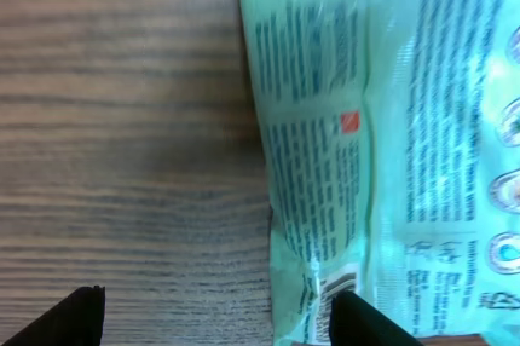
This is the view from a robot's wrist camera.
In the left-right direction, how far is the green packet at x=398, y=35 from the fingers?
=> Right by 4.2 cm.
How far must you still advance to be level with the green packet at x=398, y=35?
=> Around 2.5 cm.
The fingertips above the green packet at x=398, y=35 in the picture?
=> No.
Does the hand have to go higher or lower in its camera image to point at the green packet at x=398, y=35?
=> Up.
